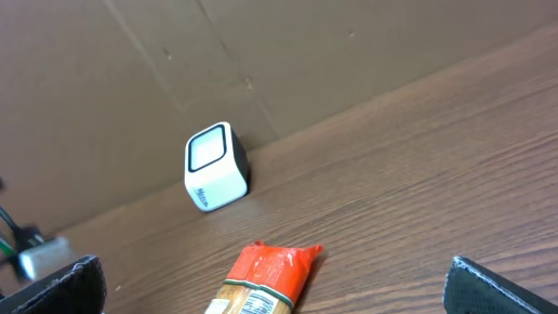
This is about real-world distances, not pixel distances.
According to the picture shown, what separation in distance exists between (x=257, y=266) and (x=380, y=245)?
0.117 metres

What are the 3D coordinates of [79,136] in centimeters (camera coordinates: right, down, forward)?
(-41.9, -4.2, 72.5)

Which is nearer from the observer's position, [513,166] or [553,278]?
[553,278]

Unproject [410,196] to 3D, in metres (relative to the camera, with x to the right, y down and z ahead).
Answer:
(0.137, 0.041, 0.369)

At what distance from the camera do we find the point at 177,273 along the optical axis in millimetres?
461

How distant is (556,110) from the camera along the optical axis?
36.7cm

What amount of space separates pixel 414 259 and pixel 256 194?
0.277 meters

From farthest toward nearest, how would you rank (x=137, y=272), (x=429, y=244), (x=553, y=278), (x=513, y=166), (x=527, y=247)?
(x=137, y=272) → (x=513, y=166) → (x=429, y=244) → (x=527, y=247) → (x=553, y=278)

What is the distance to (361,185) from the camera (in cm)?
42.3

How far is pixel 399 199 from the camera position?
373mm

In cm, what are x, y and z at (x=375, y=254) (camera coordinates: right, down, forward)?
(9.0, 9.0, 32.8)

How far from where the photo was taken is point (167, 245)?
0.540m

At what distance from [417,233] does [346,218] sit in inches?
3.32

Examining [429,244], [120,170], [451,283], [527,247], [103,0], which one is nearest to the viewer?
[451,283]

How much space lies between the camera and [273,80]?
2.029ft

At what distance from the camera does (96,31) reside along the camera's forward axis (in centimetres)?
60.4

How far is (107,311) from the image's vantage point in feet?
1.534

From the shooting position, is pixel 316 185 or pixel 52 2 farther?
pixel 52 2

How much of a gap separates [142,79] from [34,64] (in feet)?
0.703

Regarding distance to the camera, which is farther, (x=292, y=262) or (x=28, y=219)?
(x=28, y=219)

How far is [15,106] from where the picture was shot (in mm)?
703

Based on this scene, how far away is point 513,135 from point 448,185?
0.092 meters
